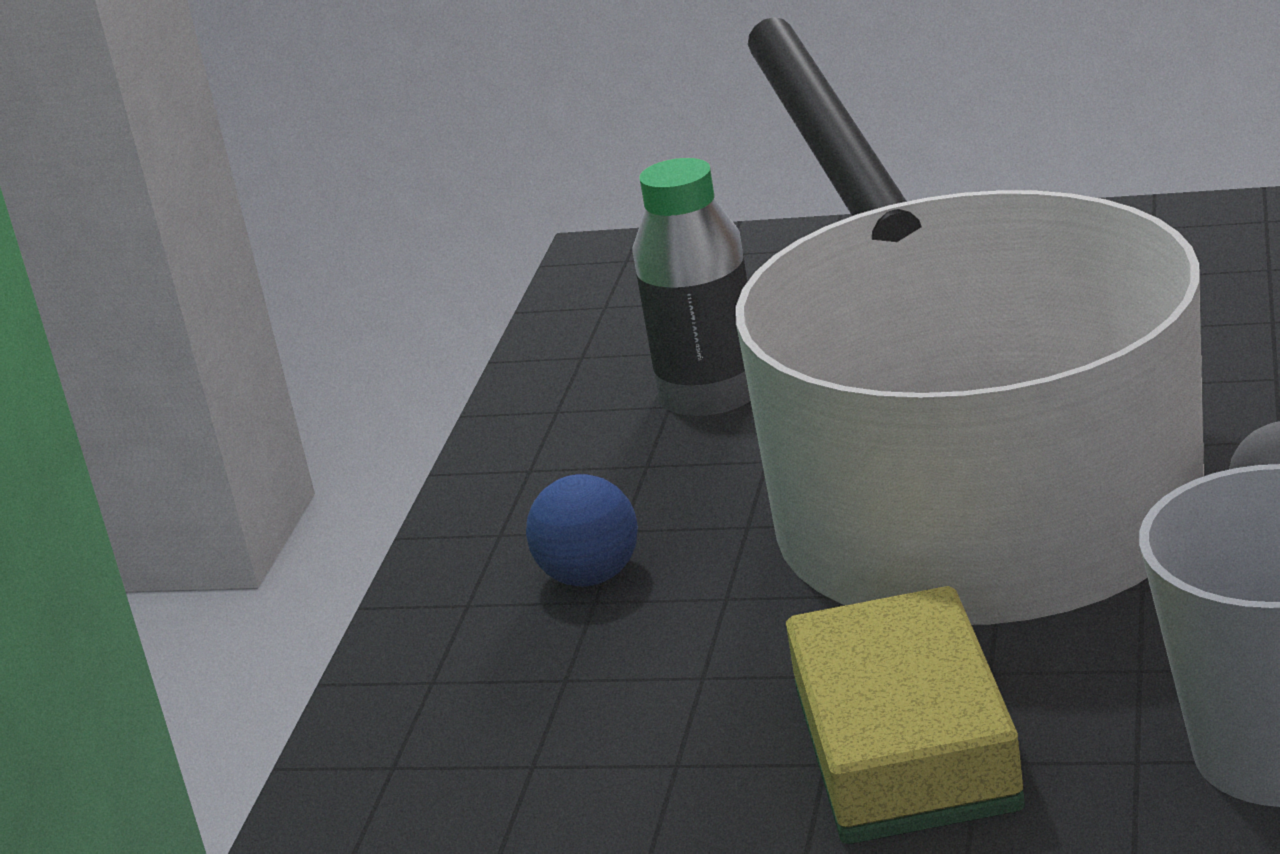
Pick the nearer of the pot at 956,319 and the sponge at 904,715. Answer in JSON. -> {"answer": "sponge"}
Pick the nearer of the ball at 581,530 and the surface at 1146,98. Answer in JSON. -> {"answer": "ball at 581,530"}
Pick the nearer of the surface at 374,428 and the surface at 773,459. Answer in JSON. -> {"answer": "surface at 773,459"}
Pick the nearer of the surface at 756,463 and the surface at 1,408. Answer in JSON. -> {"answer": "surface at 756,463"}
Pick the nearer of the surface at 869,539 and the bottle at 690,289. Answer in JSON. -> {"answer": "surface at 869,539"}
